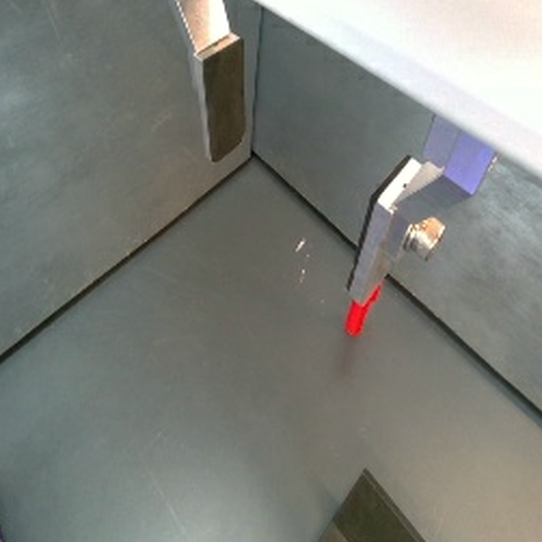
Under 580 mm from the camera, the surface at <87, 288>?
yes
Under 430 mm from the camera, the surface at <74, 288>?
yes
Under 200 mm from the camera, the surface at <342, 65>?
no
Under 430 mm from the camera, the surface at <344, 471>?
yes
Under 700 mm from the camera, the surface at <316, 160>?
yes
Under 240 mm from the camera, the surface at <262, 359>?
no
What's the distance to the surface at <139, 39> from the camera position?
352 mm
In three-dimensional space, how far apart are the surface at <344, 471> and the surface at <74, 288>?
281 mm
